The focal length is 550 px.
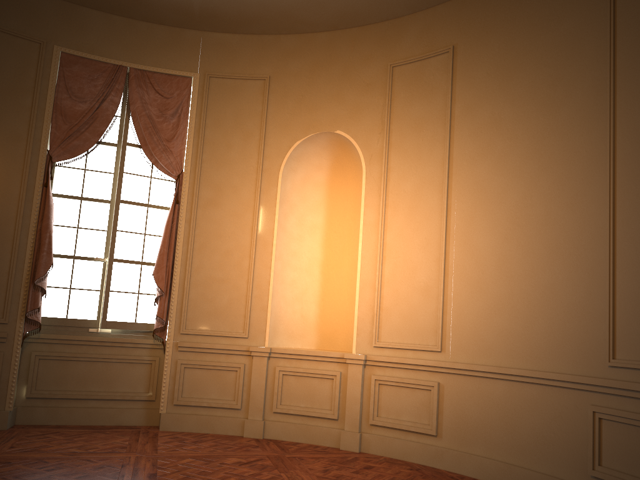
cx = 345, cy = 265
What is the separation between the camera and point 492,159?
4691 millimetres

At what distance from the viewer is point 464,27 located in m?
5.10

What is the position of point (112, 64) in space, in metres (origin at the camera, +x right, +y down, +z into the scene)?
(-2.44, -2.12, 5.82)

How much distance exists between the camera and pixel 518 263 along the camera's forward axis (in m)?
4.36

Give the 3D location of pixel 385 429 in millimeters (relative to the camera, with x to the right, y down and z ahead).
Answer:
(367, 1492, 5041)

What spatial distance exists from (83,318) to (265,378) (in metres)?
1.98

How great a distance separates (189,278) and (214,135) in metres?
1.55

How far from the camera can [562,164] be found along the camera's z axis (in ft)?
13.5

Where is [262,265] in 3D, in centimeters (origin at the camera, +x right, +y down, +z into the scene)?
(-86, 0, 573)

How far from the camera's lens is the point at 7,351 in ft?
17.0

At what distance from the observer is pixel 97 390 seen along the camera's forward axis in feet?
18.5

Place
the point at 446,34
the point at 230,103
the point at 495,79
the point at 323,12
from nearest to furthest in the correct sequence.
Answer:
the point at 495,79 < the point at 446,34 < the point at 323,12 < the point at 230,103

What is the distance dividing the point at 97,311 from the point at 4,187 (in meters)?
1.46

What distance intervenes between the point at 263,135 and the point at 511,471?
401cm

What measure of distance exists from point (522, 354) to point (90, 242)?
4382mm

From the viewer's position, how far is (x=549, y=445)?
3927mm

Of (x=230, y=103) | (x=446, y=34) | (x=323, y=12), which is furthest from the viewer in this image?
(x=230, y=103)

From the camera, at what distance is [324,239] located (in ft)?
20.0

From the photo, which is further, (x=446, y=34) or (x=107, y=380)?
(x=107, y=380)

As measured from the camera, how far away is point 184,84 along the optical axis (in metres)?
6.00

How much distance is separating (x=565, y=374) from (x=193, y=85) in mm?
4678

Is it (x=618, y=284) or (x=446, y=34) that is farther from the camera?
(x=446, y=34)

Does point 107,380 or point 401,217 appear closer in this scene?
point 401,217
